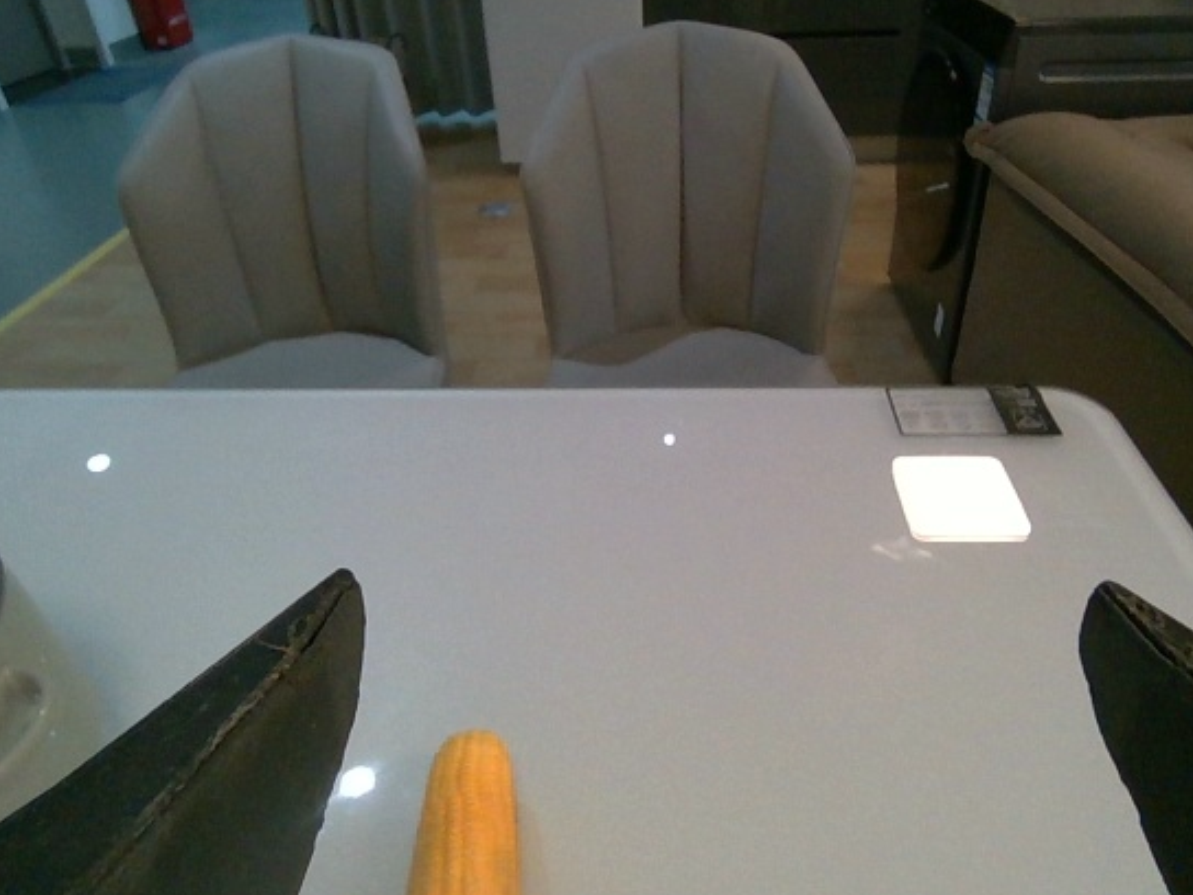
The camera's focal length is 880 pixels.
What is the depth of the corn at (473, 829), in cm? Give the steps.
Actual size ≈ 4.6 cm
Edge pixels: (417, 829), (518, 829)
Size in the image = 518 − 417 = 101 px
Depth = focal length × actual size / size in the image = 880 × 4.6 / 101 = 40.1 cm
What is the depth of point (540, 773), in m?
0.472
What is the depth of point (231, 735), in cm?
7.3
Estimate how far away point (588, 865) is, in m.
0.427
